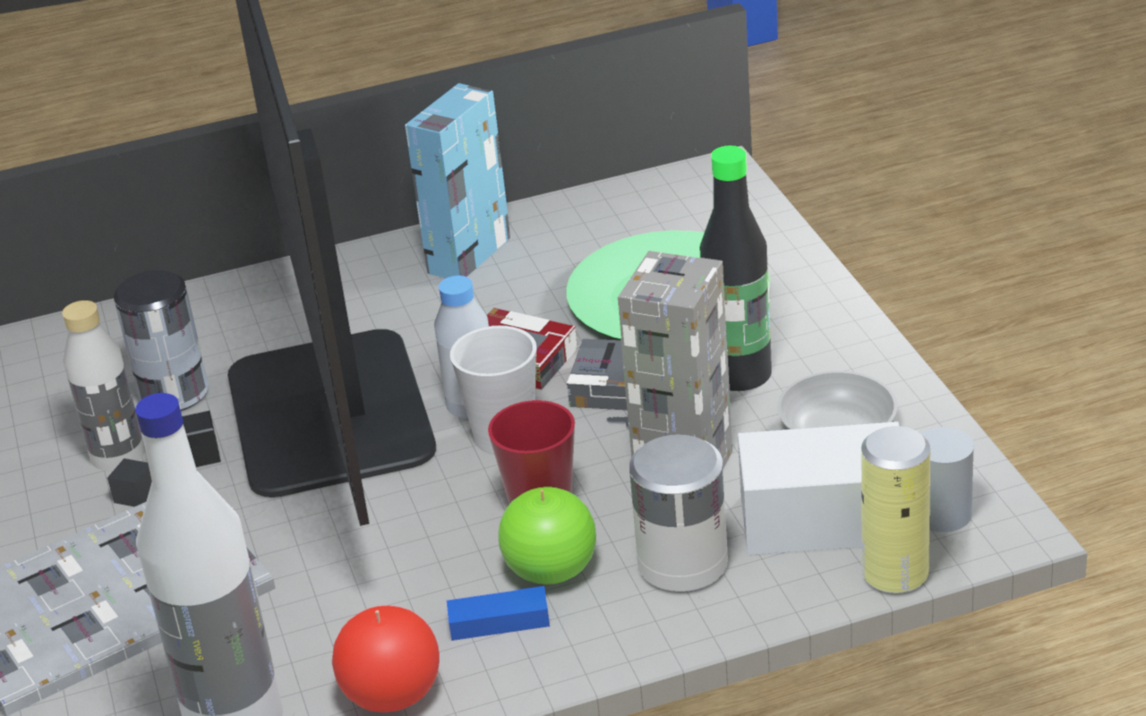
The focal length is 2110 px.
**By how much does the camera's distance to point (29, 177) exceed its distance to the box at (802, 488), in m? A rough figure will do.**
0.3

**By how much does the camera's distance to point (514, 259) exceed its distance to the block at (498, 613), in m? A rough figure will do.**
0.5

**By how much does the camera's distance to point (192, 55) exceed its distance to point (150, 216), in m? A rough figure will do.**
1.9

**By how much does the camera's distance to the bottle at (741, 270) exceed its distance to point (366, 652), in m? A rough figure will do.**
0.3

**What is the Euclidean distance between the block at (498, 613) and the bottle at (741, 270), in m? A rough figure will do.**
0.4

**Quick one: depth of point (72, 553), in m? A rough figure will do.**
1.8

